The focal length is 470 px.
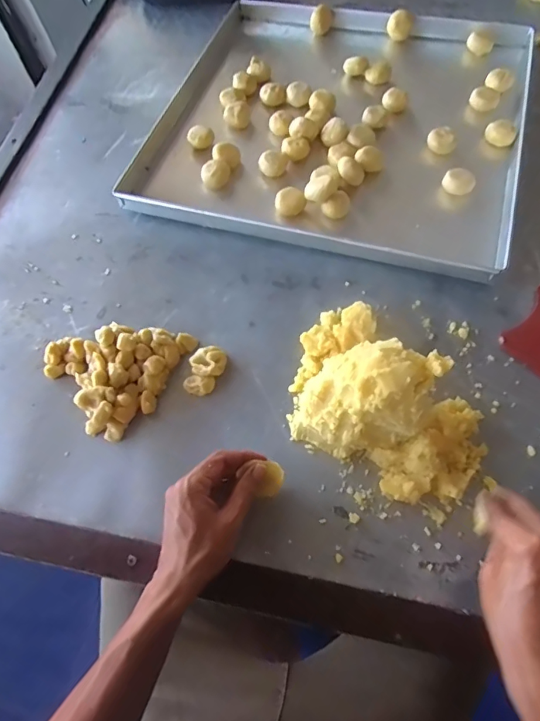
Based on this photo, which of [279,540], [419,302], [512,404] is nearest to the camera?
[279,540]

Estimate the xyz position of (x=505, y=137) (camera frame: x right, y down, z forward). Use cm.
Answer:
(32.7, -30.9, 64.1)

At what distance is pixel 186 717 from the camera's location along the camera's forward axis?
0.477m

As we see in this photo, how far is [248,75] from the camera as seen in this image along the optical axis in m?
0.728

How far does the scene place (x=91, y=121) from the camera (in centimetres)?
73.8

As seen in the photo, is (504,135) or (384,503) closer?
(384,503)

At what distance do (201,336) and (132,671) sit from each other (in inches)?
13.15

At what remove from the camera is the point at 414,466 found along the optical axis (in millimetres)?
452

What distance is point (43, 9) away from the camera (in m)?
1.331

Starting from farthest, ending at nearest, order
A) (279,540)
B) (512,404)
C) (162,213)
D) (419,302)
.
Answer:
(162,213)
(419,302)
(512,404)
(279,540)

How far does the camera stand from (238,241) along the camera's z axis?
2.018 feet

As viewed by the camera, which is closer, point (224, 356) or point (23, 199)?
point (224, 356)

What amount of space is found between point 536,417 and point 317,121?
49.5 centimetres

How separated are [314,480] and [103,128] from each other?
0.636 meters

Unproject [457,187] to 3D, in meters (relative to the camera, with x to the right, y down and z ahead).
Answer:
(0.247, -0.228, 0.611)

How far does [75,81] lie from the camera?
77.9 centimetres

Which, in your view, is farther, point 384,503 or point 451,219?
point 451,219

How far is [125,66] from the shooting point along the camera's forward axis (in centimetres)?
77.5

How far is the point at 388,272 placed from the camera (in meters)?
0.579

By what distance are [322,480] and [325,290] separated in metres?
0.235

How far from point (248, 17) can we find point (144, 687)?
989 millimetres

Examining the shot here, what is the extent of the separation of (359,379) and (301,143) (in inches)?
16.05

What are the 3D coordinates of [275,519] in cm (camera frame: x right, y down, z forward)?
(0.5, 15.4, 45.3)
